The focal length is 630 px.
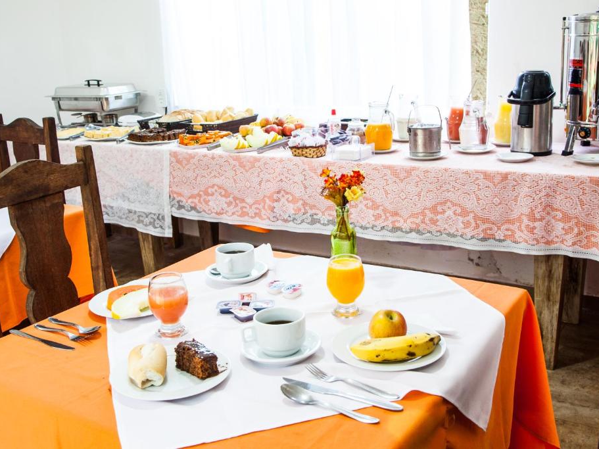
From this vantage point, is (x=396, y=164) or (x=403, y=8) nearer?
(x=396, y=164)

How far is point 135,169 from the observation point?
3075 millimetres

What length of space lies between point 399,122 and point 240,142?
0.73 m

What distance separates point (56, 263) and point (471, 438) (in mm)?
1107

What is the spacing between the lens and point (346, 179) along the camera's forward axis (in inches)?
49.2

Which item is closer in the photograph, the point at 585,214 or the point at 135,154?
the point at 585,214

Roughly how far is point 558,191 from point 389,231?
2.13 feet

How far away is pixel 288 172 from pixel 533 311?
155 centimetres

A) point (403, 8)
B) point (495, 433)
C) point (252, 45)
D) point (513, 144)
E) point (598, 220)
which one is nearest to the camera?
point (495, 433)

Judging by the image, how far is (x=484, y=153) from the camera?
98.0 inches

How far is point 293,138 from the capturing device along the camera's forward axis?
2.72 m

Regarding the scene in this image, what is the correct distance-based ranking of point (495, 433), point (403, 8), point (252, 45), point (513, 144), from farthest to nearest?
1. point (252, 45)
2. point (403, 8)
3. point (513, 144)
4. point (495, 433)

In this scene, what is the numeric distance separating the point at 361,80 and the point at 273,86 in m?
0.57

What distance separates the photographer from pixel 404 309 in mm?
1165

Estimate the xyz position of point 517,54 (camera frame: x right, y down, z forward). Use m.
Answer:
(0.93, -0.73, 2.68)

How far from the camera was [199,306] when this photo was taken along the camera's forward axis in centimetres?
124

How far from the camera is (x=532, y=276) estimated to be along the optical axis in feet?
9.08

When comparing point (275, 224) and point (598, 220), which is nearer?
point (598, 220)

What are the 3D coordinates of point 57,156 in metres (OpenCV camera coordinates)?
(-0.86, -0.24, 2.27)

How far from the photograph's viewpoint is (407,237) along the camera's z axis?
2422 mm

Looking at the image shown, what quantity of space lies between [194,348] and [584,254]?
1.59 metres

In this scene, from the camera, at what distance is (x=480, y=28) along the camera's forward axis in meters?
2.76

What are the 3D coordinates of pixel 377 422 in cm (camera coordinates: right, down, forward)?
(10, 26, 83)
